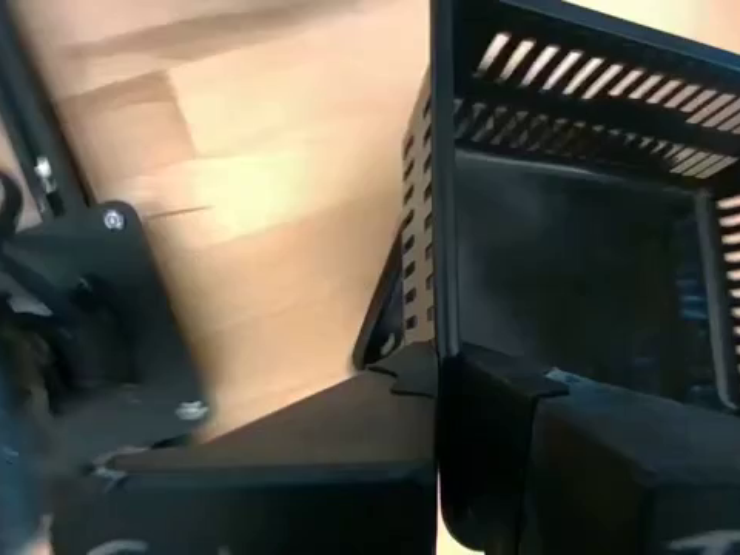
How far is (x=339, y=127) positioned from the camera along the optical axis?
0.888 feet

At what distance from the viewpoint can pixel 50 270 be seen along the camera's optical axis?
0.239 meters

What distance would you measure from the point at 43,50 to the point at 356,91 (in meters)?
0.152

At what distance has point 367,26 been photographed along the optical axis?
0.264 metres

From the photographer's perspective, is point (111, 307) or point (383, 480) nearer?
point (383, 480)

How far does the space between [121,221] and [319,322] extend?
11.3 cm

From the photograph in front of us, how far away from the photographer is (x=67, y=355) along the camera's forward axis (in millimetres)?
245

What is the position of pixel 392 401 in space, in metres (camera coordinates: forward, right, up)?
(0.065, 0.003, -0.016)

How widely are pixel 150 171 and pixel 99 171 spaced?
24 millimetres

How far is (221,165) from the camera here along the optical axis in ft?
0.873

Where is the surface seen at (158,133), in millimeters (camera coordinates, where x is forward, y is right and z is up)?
(259, -108, 74)

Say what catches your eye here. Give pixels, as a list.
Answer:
- black basket (635,232)

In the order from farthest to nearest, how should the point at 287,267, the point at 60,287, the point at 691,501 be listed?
the point at 287,267 > the point at 60,287 > the point at 691,501

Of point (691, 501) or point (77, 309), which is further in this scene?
point (77, 309)

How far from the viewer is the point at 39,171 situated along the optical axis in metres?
0.239

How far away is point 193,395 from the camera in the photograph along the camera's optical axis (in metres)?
0.258

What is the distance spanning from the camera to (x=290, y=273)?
28.0 cm

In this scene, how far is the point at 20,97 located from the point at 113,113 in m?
0.037
